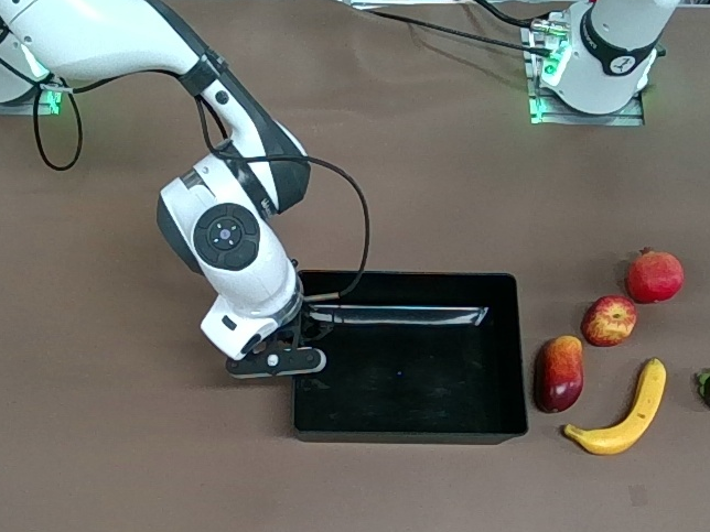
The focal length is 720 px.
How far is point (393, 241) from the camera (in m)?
1.178
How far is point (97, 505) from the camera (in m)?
1.041
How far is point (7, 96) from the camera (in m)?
1.262
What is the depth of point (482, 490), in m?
1.048
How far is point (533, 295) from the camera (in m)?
1.146
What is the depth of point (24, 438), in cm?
107.3
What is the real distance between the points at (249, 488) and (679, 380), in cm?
67.3
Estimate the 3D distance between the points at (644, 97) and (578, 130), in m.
0.141
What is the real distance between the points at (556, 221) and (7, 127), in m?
0.950
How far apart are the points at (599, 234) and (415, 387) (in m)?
0.411
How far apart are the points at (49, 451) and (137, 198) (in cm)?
44.1
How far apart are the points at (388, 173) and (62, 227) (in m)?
0.553
